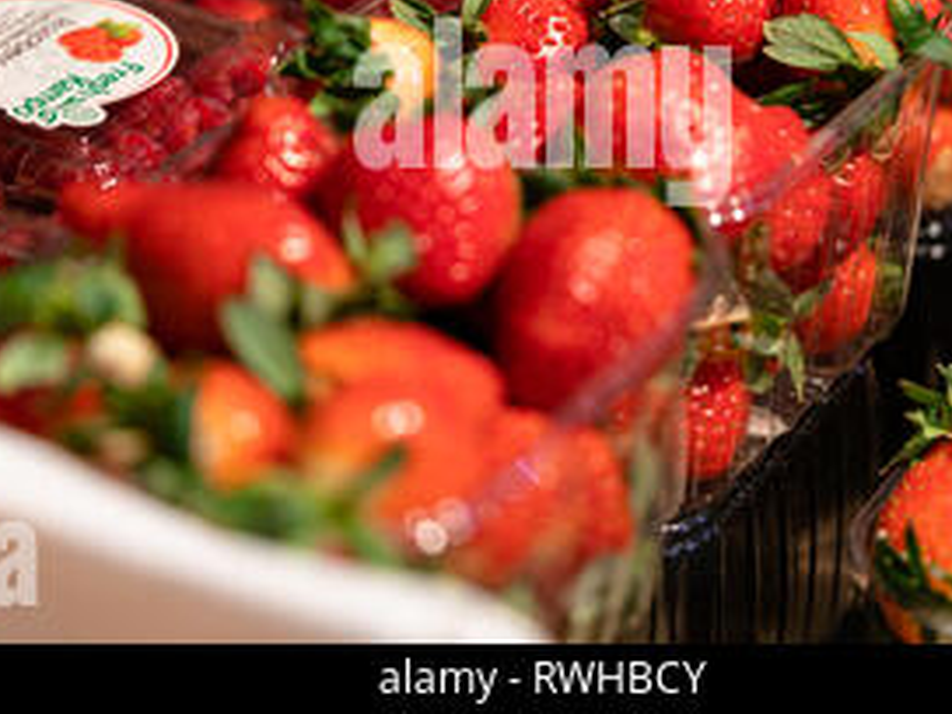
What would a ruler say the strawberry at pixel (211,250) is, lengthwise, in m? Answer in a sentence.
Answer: From one end to the other, the strawberry at pixel (211,250) is roughly 0.05 m.
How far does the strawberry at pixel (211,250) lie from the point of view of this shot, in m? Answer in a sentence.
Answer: The z-distance from the camera to the strawberry at pixel (211,250) is 0.47 m.
